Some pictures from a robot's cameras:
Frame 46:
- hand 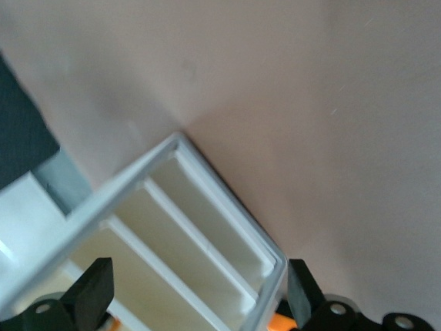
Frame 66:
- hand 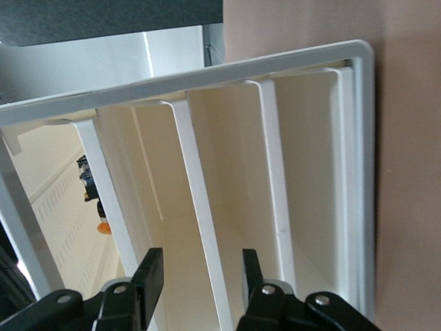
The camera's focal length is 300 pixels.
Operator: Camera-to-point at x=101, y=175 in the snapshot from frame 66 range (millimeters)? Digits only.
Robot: 212
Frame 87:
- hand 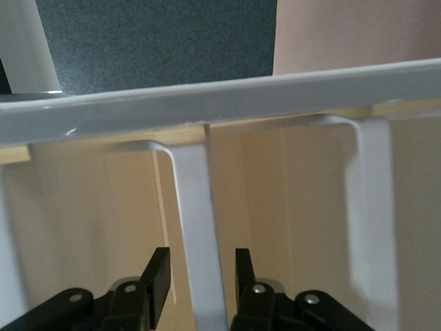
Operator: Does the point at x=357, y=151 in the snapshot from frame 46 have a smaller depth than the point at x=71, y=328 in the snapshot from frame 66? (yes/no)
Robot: No.
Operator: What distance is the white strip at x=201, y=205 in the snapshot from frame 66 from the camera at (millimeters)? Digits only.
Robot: 240
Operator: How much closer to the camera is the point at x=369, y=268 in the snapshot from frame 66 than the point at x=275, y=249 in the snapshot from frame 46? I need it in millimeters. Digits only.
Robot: 199
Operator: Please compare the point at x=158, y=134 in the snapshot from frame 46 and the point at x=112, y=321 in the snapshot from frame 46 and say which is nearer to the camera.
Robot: point at x=112, y=321 in the snapshot from frame 46
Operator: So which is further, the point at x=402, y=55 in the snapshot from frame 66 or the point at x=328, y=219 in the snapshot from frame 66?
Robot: point at x=328, y=219 in the snapshot from frame 66
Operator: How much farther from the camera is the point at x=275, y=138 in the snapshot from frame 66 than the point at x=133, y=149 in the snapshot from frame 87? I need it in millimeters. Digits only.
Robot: 125
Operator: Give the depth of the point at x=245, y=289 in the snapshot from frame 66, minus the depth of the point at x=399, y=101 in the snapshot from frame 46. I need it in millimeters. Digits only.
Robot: -114
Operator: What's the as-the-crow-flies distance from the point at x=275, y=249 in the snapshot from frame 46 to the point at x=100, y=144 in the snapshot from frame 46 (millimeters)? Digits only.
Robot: 406
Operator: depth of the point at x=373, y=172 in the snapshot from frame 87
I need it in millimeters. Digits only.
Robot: 108
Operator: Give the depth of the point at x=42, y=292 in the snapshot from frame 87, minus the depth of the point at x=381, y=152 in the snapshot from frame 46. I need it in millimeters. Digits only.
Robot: -181
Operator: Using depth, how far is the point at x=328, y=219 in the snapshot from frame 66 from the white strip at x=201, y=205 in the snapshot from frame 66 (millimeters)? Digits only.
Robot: 154
